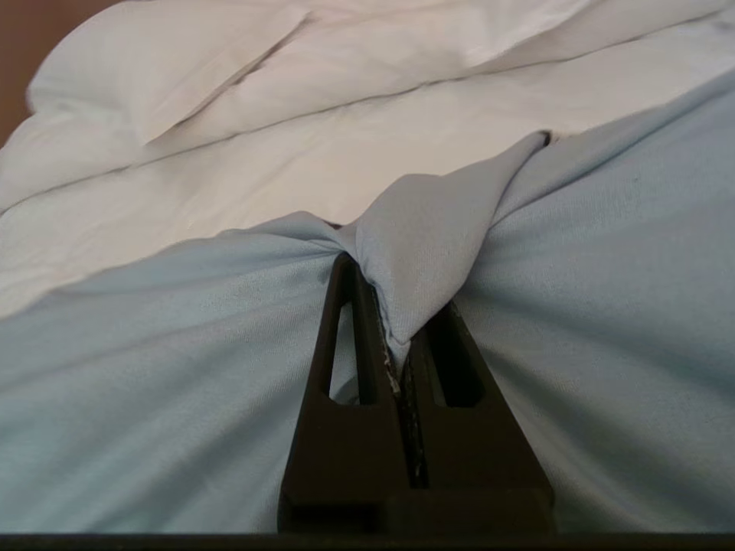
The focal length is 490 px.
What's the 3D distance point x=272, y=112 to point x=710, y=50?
0.772 meters

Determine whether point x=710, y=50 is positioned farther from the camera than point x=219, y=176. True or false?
false

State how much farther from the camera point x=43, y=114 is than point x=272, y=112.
0.261 meters

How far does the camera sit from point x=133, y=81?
1.013 meters

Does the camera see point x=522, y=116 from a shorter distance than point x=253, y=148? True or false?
true

